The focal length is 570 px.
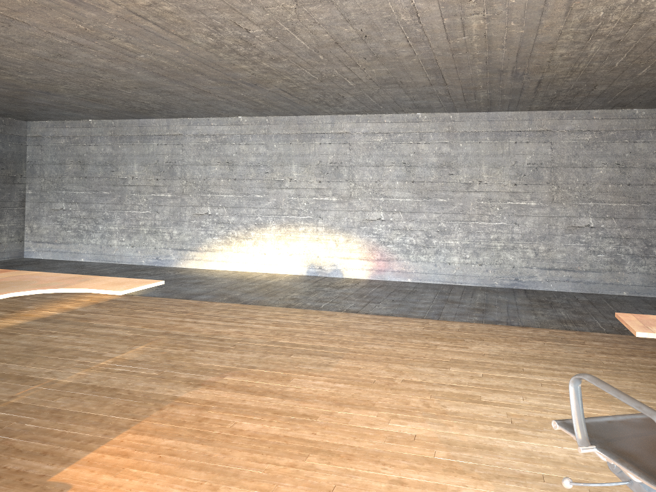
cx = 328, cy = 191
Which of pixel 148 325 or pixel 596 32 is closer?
pixel 596 32

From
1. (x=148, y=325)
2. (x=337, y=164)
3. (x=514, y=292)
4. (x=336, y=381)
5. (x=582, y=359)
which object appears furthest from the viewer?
(x=337, y=164)

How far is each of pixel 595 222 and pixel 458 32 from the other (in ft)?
15.8

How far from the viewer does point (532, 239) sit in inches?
324

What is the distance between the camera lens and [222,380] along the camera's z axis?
12.1 feet

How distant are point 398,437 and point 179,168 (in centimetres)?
776

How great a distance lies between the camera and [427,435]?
9.49 feet

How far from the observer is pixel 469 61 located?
5.33m

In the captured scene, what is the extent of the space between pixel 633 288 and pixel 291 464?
22.6 ft

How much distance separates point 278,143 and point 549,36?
551 centimetres

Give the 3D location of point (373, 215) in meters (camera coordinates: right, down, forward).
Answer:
(0.72, 0.38, 8.88)

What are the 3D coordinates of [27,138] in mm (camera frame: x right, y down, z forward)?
(-5716, -1010, 10769)

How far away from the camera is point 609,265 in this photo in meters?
7.92

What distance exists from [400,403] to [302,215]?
600cm

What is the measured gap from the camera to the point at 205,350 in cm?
437

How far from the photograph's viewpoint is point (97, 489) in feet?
7.56

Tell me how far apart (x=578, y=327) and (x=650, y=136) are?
347cm

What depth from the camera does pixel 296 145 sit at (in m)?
9.25

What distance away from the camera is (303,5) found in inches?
152

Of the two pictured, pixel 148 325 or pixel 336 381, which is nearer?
pixel 336 381

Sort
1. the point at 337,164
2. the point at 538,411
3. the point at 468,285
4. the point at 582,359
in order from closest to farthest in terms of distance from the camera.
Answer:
the point at 538,411, the point at 582,359, the point at 468,285, the point at 337,164

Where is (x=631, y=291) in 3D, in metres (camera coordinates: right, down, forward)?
(4.22, 1.40, 7.85)

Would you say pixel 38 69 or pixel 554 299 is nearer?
pixel 38 69
